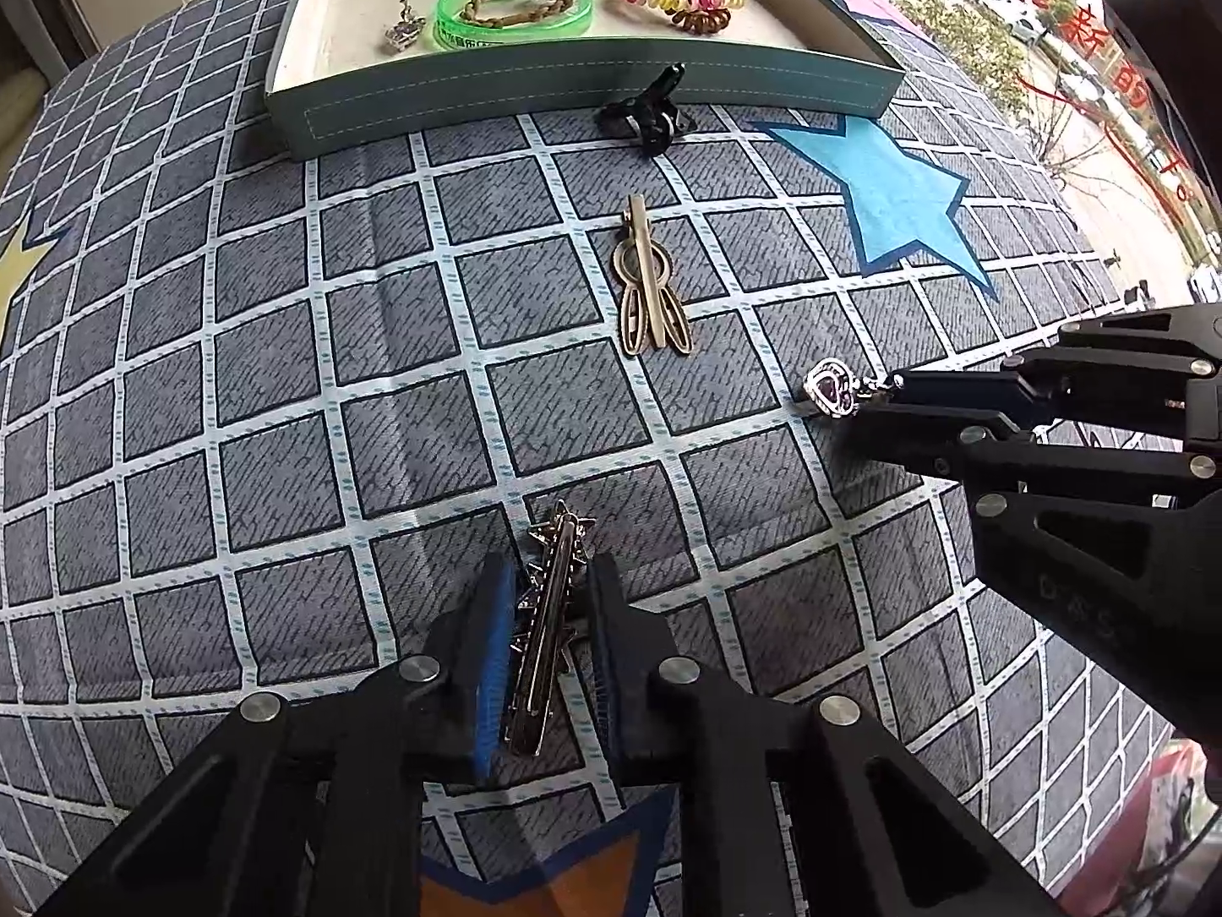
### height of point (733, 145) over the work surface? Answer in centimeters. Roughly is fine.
It's 0 centimetres up.

